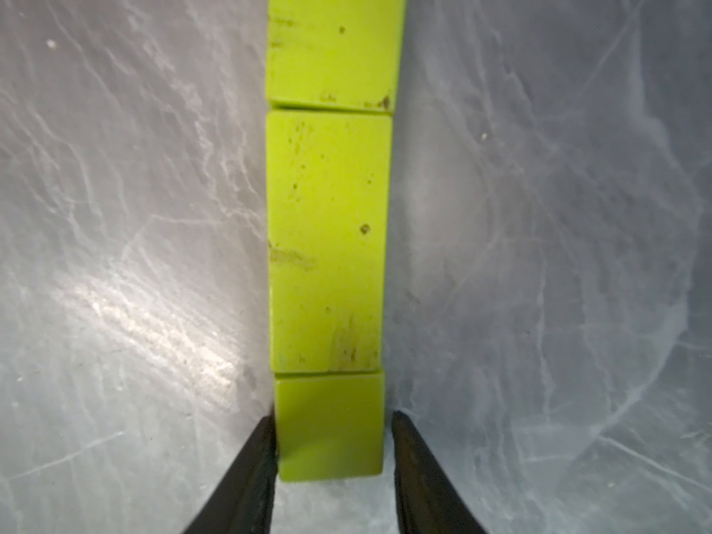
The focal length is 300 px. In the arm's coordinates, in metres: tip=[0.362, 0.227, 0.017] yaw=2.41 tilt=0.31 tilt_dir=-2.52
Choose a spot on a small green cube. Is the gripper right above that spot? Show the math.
Small green cube: pixel (329, 430)
Where the gripper would land: (337, 431)
Gap right in the image ≈ -0.003 m
Gap up in the image ≈ 0.009 m
Image right, in the arm's axes = (cos(yaw), sin(yaw)) = (cos(2.41), sin(2.41)) = (-0.744, 0.668)
Image up, in the arm's axes = (-sin(yaw), cos(yaw)) = (-0.668, -0.744)
Move = gap right × image right + gap up × image up = -0.003 × (-0.744, 0.668) + 0.009 × (-0.668, -0.744) = (-0.004, -0.009) m
New position = tip + move = (0.362, 0.227) + (-0.004, -0.009) = (0.358, 0.218) m
Distance to move = √((-0.004)² + (-0.009)²) = 0.010 m
Lined up (within 0.02 m)? 0.010 < 0.02, so yes
